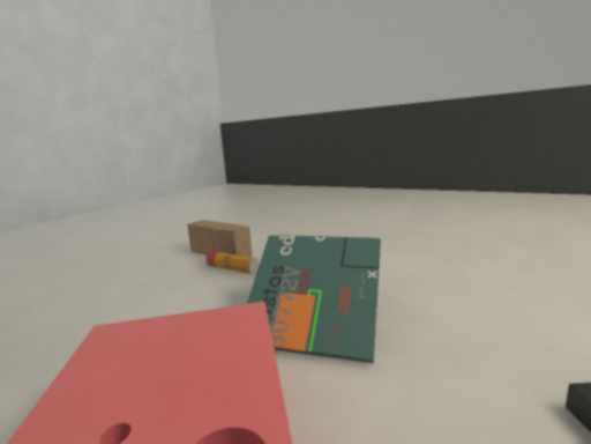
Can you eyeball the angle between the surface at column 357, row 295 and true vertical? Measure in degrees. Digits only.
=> 56
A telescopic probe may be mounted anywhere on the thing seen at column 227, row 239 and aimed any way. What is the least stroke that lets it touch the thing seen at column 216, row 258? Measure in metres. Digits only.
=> 0.010
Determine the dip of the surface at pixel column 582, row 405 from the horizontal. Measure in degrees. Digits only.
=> 89
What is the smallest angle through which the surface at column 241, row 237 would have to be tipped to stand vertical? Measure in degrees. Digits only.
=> 0
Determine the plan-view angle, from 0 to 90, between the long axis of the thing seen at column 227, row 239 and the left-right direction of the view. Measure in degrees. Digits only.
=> 36
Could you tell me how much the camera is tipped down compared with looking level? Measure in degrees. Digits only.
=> 14
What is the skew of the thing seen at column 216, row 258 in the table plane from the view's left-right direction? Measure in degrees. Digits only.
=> 31
